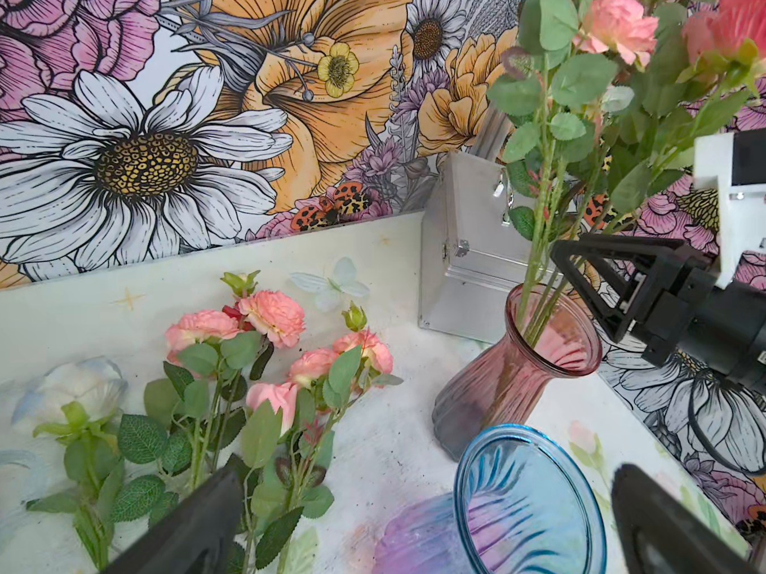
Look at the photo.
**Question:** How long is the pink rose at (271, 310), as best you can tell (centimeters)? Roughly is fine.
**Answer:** Approximately 7 centimeters.

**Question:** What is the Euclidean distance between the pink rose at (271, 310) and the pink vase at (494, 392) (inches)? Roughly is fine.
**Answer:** Approximately 10 inches.

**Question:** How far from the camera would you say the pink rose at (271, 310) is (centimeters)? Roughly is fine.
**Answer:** Roughly 43 centimeters from the viewpoint.

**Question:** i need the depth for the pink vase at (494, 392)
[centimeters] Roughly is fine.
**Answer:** Its depth is about 40 centimeters.

